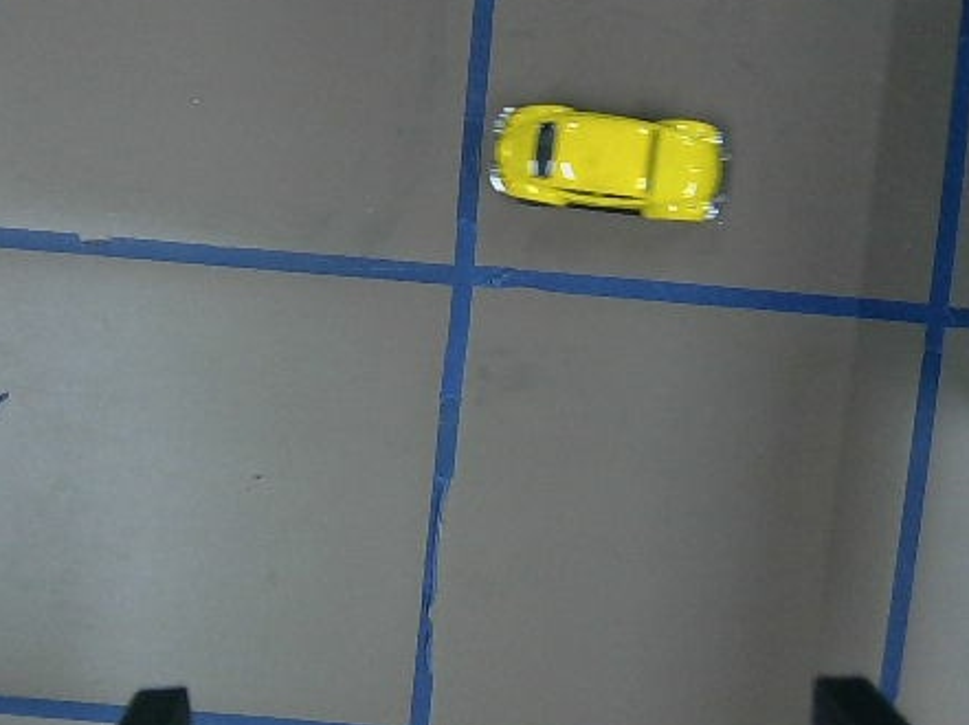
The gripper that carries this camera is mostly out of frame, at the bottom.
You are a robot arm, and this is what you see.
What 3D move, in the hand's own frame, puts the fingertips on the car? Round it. Right: 5 centimetres, up: 11 centimetres, forward: 33 centimetres
